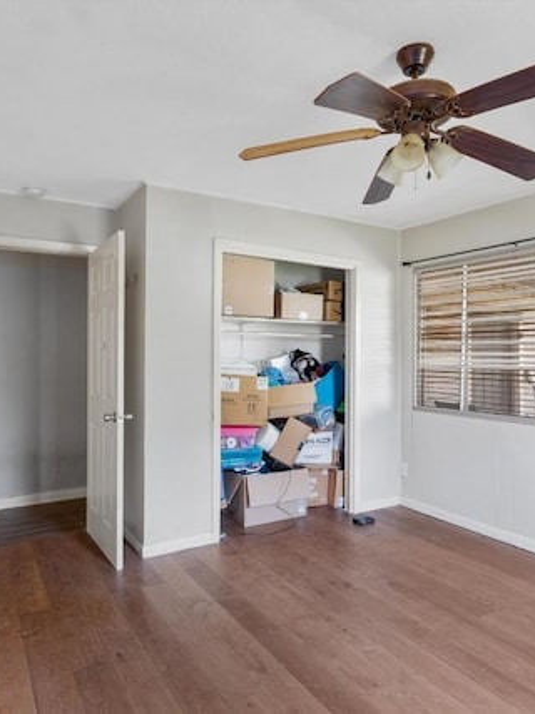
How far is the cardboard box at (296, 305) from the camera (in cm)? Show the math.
Opposite edges: (275, 304), (323, 307)
True size ≈ 38.8 cm
Size in pixels = √((323 − 275)² + (307 − 304)²) = 48 px
Focal length ≈ 520 px
Distance = focal length × true size / size in pixels = 520 × 38.8 / 48 = 420.3 cm
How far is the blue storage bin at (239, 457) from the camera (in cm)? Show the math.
Opposite edges: (220, 460), (262, 457)
True size ≈ 32.0 cm
Size in pixels = √((262 − 220)² + (460 − 457)²) = 42 px
Distance = focal length × true size / size in pixels = 520 × 32.0 / 42 = 396.2 cm
